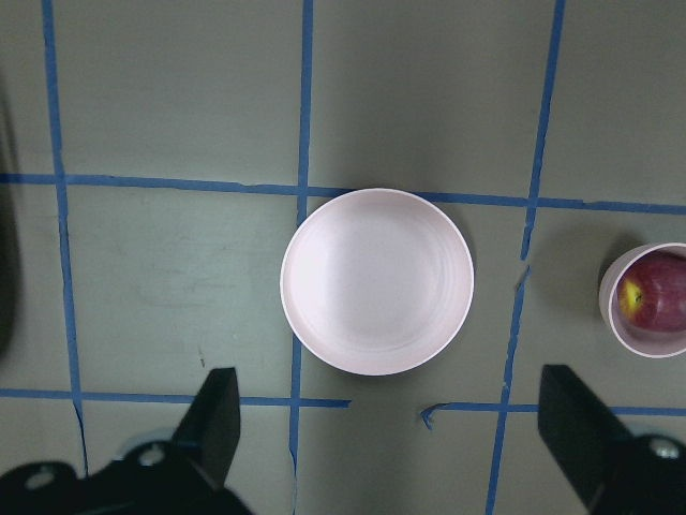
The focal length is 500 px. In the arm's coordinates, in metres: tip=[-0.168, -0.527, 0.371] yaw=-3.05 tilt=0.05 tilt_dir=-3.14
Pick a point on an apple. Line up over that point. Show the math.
Apple: at (651, 289)
Going straight down, the gripper lands at: (353, 219)
Offset right in the picture ≈ 0.292 m
Offset up in the picture ≈ -0.069 m
Picture right, in the arm's axes = (cos(yaw), sin(yaw)) = (cos(-3.05), sin(-3.05)) = (-0.996, -0.091)
Picture up, in the arm's axes = (-sin(yaw), cos(yaw)) = (0.091, -0.996)
Move = offset right · picture right + offset up · picture up = 0.292 · (-0.996, -0.091) + (-0.069) · (0.091, -0.996) = (-0.297, 0.042) m
Target = tip + move = (-0.168, -0.527) + (-0.297, 0.042) = (-0.465, -0.485) m
Length of the move = √((-0.297)² + 0.042²) = 0.300 m
Lined up to begin with (within 0.02 m)? 0.300 ≥ 0.02, so no
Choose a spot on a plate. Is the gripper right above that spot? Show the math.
Plate: at (377, 268)
Going straight down, the gripper lands at: (353, 219)
Offset right in the picture ≈ 0.025 m
Offset up in the picture ≈ -0.054 m
Picture right, in the arm's axes = (cos(yaw), sin(yaw)) = (cos(-3.05), sin(-3.05)) = (-0.996, -0.091)
Picture up, in the arm's axes = (-sin(yaw), cos(yaw)) = (0.091, -0.996)
Move = offset right · picture right + offset up · picture up = 0.025 · (-0.996, -0.091) + (-0.054) · (0.091, -0.996) = (-0.030, 0.052) m
Target = tip + move = (-0.168, -0.527) + (-0.030, 0.052) = (-0.198, -0.475) m
Length of the move = √((-0.030)² + 0.052²) = 0.060 m
Lined up (within 0.02 m)? 0.060 ≥ 0.02, so no
